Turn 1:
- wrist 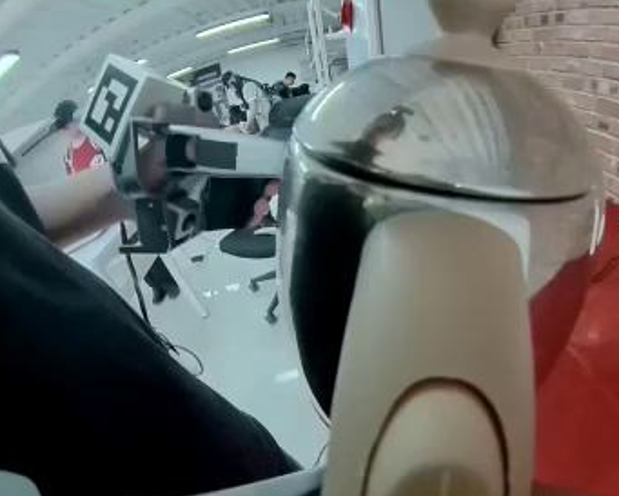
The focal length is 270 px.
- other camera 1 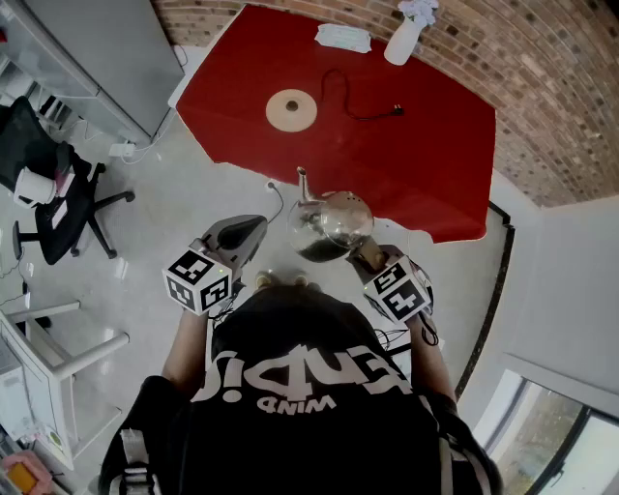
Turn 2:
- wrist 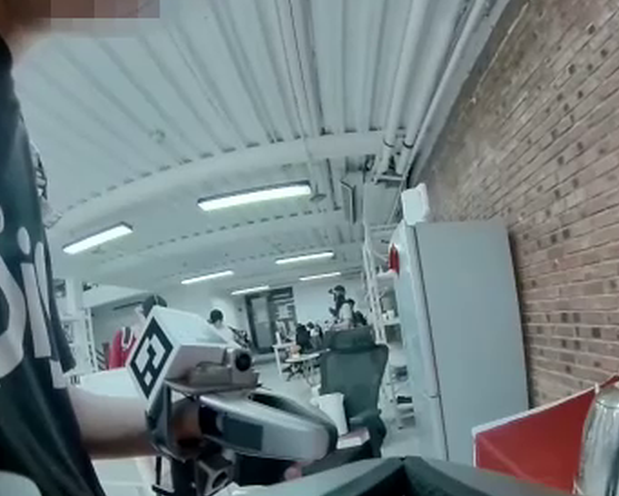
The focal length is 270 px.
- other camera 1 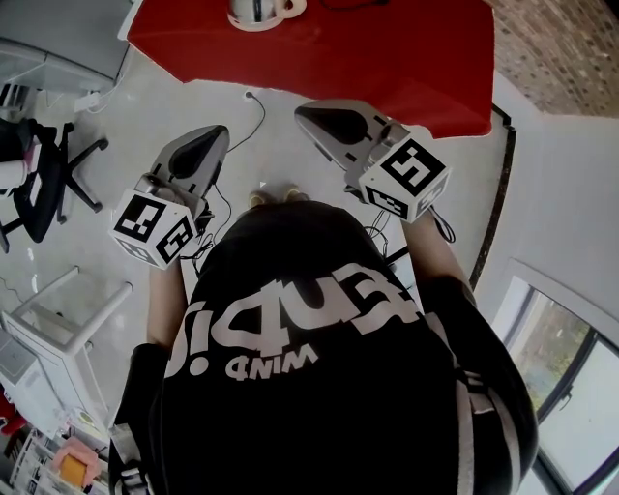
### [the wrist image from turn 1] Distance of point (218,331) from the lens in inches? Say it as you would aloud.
sixty-five inches

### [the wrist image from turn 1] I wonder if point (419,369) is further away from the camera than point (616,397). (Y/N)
N

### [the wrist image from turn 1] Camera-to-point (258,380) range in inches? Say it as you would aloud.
fifty inches

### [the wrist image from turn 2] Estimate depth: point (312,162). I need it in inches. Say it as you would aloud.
one hundred nineteen inches

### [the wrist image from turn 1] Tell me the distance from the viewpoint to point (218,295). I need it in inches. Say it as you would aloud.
seventy-eight inches

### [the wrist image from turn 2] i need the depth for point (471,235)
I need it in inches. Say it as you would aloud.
forty-seven inches

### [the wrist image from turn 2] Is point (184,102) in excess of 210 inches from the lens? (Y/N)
N

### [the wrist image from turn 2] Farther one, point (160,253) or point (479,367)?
point (160,253)

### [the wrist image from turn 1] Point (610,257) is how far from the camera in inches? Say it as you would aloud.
fourteen inches

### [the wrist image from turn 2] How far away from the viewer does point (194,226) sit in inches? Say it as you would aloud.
one hundred seventy-six inches

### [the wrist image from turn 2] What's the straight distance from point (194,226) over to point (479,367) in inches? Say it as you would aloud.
one hundred seventy-two inches

